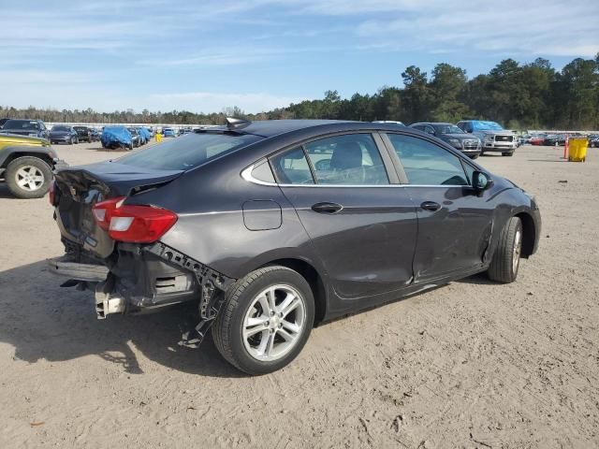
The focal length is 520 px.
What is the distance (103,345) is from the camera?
3809 millimetres

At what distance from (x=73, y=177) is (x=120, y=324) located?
1259 mm

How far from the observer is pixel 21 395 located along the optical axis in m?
3.12

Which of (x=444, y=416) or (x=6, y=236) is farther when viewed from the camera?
(x=6, y=236)

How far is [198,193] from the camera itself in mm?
3141

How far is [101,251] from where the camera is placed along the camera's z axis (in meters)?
3.30

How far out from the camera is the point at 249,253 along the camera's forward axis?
3.17m

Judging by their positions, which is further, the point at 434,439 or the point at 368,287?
the point at 368,287

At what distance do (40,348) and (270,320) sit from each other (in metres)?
1.76

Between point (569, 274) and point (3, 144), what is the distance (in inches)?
397

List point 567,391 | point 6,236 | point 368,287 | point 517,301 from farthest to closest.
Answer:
point 6,236 → point 517,301 → point 368,287 → point 567,391

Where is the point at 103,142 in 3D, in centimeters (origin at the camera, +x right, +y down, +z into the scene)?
(-1259, -526, 3328)

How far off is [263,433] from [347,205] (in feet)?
5.37

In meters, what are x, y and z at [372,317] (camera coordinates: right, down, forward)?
(0.62, 0.79, 4.41)

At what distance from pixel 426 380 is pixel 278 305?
1079 millimetres

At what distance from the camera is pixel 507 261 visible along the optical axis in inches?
201

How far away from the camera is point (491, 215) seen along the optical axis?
4828 millimetres

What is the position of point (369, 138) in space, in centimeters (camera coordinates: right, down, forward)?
(55, -68, 409)

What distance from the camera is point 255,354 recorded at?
3320mm

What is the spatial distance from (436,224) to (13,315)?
3.59 metres

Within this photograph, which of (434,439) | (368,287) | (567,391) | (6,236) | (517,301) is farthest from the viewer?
(6,236)

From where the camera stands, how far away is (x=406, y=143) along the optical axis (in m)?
4.32

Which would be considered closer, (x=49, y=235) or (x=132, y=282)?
(x=132, y=282)
